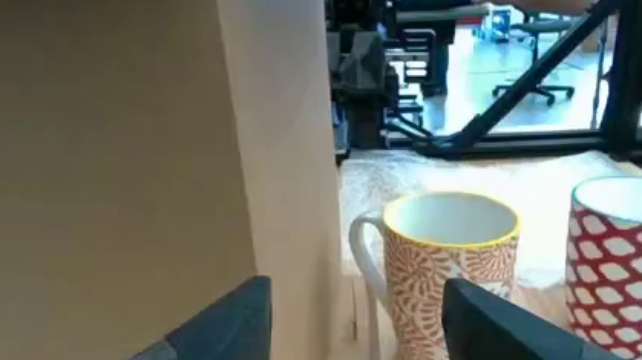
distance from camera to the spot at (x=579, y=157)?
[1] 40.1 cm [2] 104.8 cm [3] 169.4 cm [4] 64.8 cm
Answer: 4
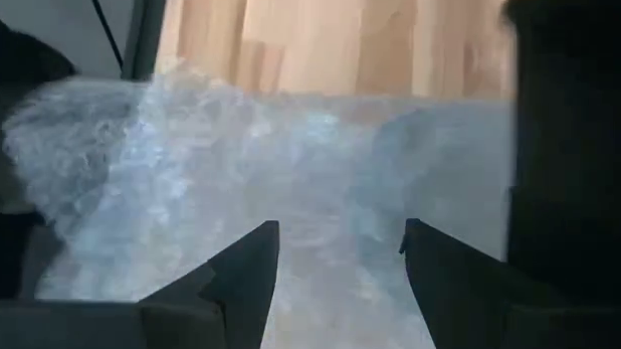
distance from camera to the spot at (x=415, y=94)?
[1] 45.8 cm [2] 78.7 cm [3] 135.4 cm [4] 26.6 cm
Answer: 4
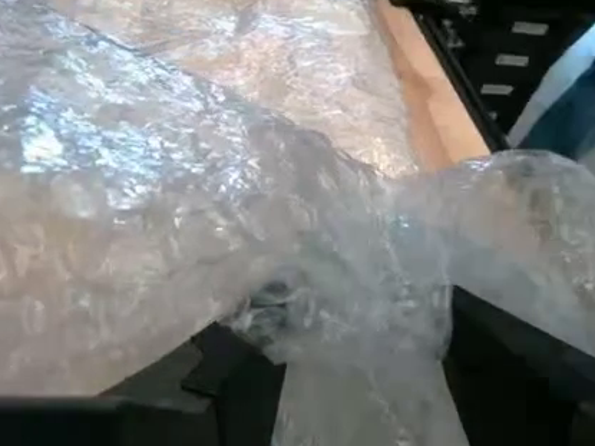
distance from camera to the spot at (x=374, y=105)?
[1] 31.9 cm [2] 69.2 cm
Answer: 1
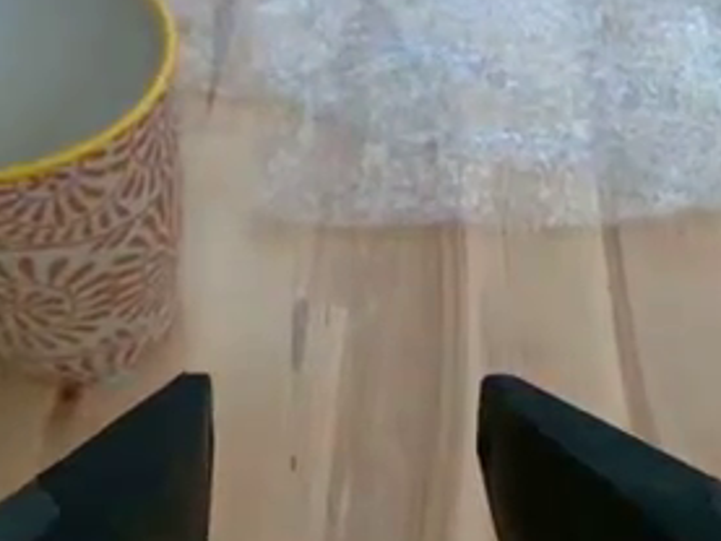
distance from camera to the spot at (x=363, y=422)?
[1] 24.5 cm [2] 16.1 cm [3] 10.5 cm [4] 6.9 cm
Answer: 1
